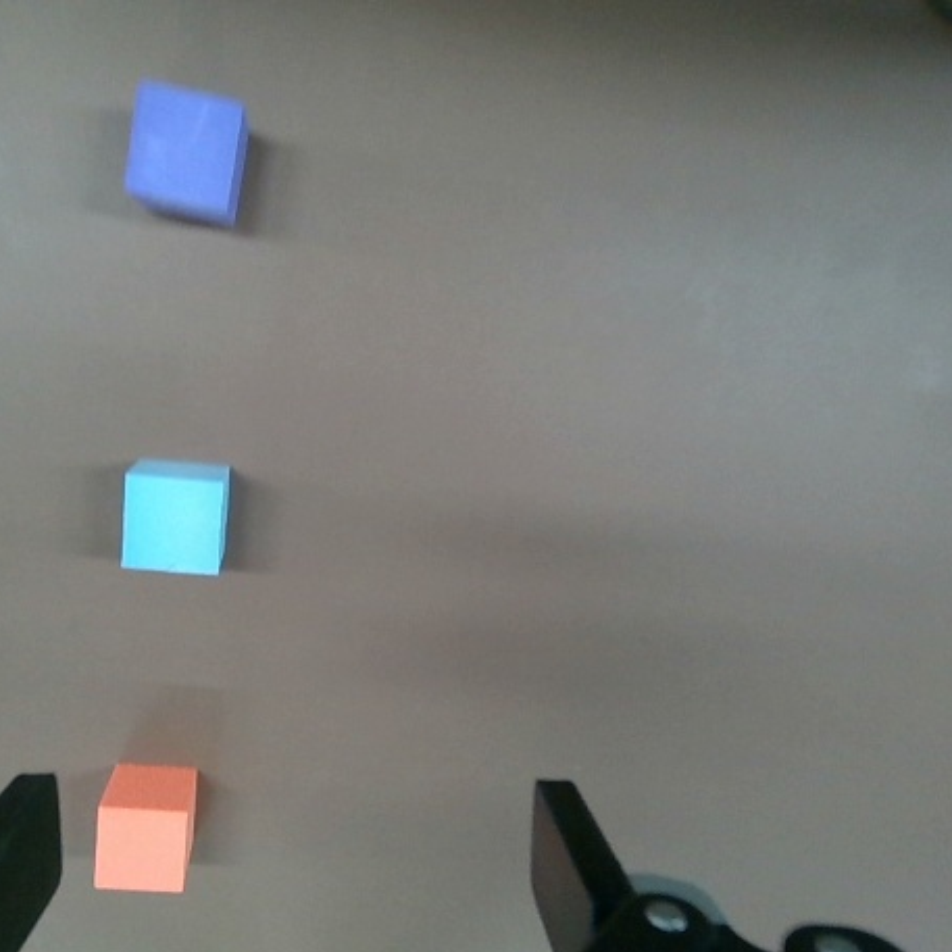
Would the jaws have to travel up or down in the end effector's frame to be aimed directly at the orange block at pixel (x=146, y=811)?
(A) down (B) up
A
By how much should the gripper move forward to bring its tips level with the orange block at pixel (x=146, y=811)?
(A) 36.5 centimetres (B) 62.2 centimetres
A
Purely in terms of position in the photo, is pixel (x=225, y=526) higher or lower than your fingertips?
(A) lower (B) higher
B
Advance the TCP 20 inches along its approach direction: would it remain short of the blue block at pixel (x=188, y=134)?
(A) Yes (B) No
B
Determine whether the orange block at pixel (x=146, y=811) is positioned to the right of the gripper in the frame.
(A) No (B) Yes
A
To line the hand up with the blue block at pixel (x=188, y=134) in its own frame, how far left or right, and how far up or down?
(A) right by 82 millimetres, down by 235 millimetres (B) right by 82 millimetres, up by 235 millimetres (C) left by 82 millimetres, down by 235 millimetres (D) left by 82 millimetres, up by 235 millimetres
D
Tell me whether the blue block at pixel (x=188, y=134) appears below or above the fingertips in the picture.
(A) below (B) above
B
